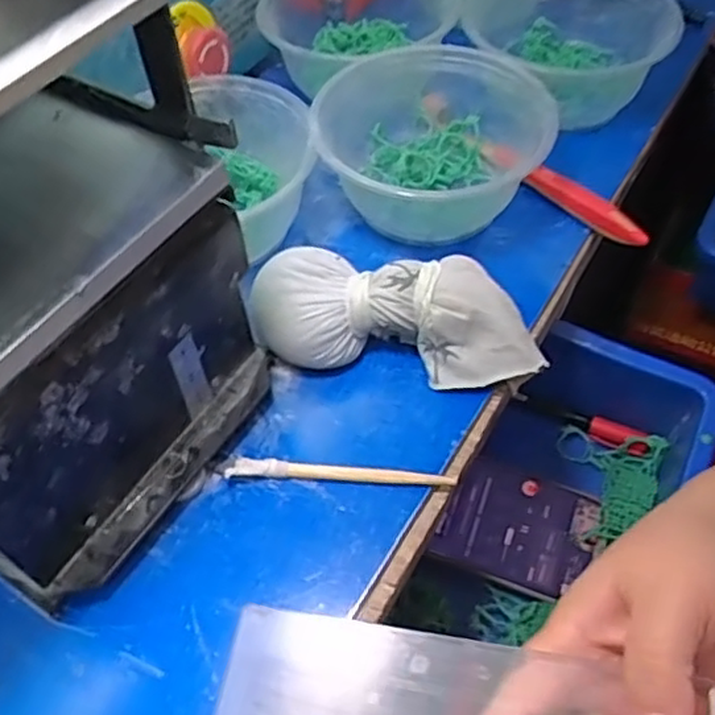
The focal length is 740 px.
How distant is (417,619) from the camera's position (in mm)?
437

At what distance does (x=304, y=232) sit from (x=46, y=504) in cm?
23.3

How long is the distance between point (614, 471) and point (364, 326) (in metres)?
0.227

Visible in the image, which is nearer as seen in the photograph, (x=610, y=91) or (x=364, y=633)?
(x=364, y=633)

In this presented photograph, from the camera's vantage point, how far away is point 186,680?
0.304 m

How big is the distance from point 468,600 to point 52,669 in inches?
9.54

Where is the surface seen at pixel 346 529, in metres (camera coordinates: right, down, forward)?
(-0.005, 0.080, 0.343)

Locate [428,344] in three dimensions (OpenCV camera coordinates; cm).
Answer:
(3.6, -0.6, 37.5)

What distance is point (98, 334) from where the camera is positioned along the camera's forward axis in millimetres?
271

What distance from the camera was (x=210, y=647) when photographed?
1.018ft

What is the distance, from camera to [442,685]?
26.3 centimetres

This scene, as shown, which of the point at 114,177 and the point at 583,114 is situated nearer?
the point at 114,177

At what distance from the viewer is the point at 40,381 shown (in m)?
0.256

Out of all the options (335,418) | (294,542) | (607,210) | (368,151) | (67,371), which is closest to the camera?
(67,371)

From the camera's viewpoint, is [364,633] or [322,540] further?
[322,540]

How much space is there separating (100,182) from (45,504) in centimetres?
12.7

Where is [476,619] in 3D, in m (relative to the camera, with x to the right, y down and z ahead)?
(0.072, 0.157, 0.445)

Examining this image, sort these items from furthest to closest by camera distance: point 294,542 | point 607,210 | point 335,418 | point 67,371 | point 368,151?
1. point 368,151
2. point 607,210
3. point 335,418
4. point 294,542
5. point 67,371

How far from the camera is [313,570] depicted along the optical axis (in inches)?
13.12

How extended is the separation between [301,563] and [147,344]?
0.120m

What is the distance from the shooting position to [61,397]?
0.265 metres

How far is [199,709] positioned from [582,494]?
0.943 ft

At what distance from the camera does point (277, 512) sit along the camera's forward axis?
34.7 cm
